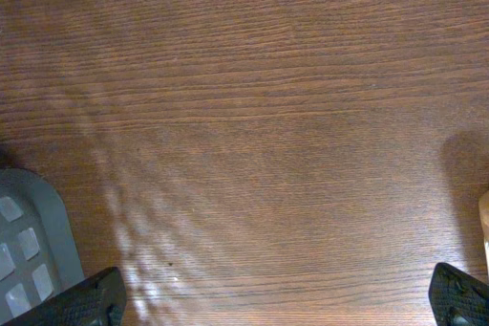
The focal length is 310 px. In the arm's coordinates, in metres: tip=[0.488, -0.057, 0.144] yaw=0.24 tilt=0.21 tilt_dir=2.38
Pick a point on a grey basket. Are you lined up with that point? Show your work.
Grey basket: at (27, 264)
Going straight down, the gripper lands at: (301, 162)
Offset right in the picture: about -0.193 m
Offset up in the picture: about -0.068 m
Picture right, in the arm's axes = (cos(yaw), sin(yaw)) = (cos(0.24), sin(0.24)) = (0.971, 0.238)
Picture up, in the arm's axes = (-sin(yaw), cos(yaw)) = (-0.238, 0.971)
Move = offset right * picture right + offset up * picture up = -0.193 * (0.971, 0.238) + (-0.068) * (-0.238, 0.971) = (-0.171, -0.112) m
New position = tip + move = (0.488, -0.057) + (-0.171, -0.112) = (0.317, -0.169) m
Distance to move = sqrt((-0.171)^2 + (-0.112)^2) = 0.204 m
Lined up (within 0.02 m)? 0.204 >= 0.02, so no
